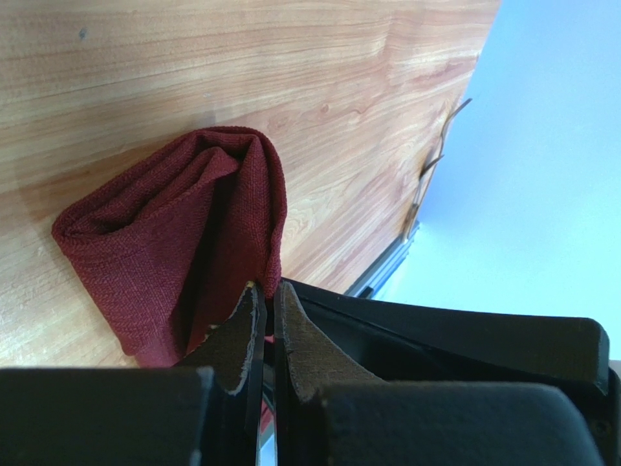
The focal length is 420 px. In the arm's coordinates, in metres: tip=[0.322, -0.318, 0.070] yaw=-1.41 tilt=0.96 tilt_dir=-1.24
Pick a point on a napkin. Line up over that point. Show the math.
Napkin: pixel (173, 218)
Where the gripper would land: (198, 250)
Offset right in the image ~ -0.007 m
Offset up in the image ~ 0.019 m
Image right, in the arm's axes = (cos(yaw), sin(yaw)) = (cos(-1.41), sin(-1.41)) = (0.160, -0.987)
Image up, in the arm's axes = (-sin(yaw), cos(yaw)) = (0.987, 0.160)
Move = offset right * image right + offset up * image up = -0.007 * (0.160, -0.987) + 0.019 * (0.987, 0.160) = (0.018, 0.010) m
New position = tip + move = (0.322, -0.318) + (0.018, 0.010) = (0.340, -0.308) m
Length of the move = sqrt(0.018**2 + 0.010**2) = 0.021 m
Lined up before moving (within 0.02 m)? 0.021 >= 0.02, so no
